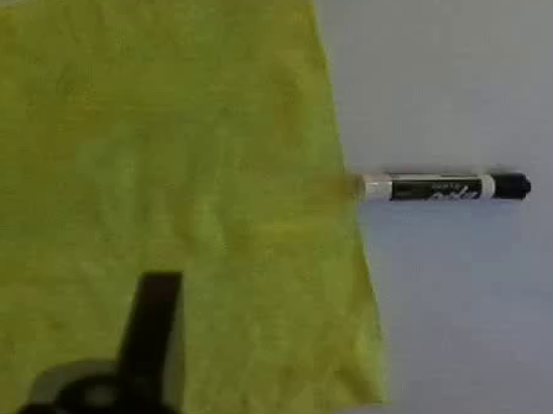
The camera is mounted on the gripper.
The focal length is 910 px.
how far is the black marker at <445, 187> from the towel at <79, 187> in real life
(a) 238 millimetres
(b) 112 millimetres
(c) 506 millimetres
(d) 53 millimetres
(a)

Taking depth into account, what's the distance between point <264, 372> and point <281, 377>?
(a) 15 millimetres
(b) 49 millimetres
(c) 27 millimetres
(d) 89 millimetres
(a)

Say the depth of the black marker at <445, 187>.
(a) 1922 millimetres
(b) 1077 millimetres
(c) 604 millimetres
(c)

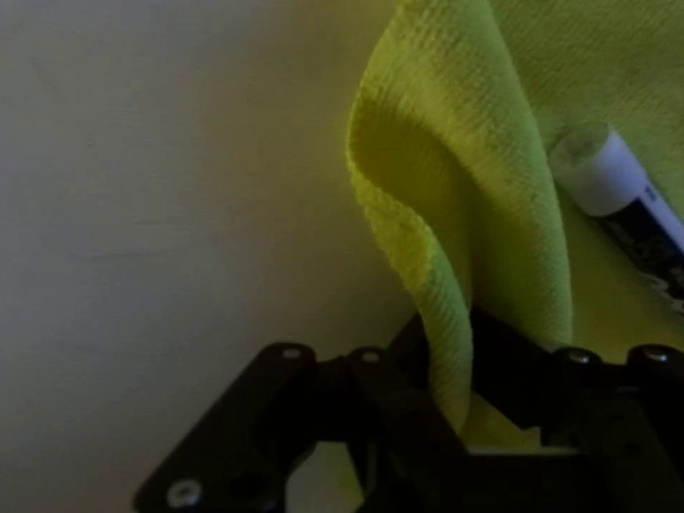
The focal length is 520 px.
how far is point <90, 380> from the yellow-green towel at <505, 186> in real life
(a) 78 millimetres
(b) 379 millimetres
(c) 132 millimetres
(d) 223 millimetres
(c)

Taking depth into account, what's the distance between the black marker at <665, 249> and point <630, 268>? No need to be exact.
17 millimetres

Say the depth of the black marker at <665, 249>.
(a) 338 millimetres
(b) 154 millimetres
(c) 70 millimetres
(b)

